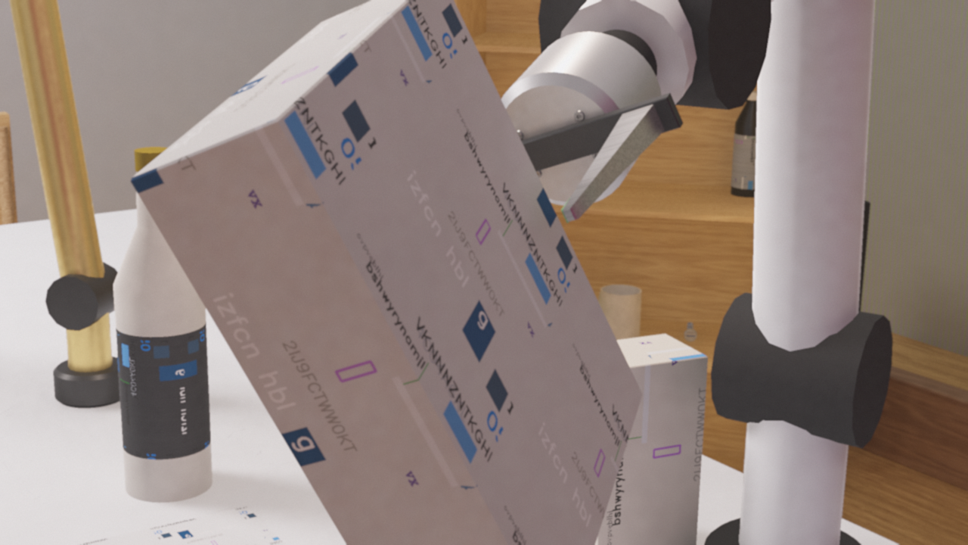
Q: In the actual world, the bottle at column 161, row 367 is how far from the spot at pixel column 609, row 525? A rough figure will do.
A: 0.4 m
Q: In the actual world, the spot at pixel column 721, row 494 is how far from the spot at pixel column 160, row 87? A rough figure will do.
A: 3.3 m
Q: In the actual world, the spot at pixel column 965, row 124 is how far from the spot at pixel column 694, row 145? A rough figure will do.
A: 1.9 m
Q: In the actual world, the spot at pixel column 91, row 271 is how far from the spot at pixel column 661, row 371? A rough figure will do.
A: 0.6 m
Q: Estimate the camera's range to the spot at pixel column 694, row 145. A rough figure will do.
A: 2.5 m
Q: Along the viewing direction, how far away is the spot at pixel column 609, row 525? A rough figure will do.
A: 1.0 m
Q: Which is nearer to the camera, would you say: the bottle at column 161, row 367 or the spot at pixel column 965, row 124?
A: the bottle at column 161, row 367
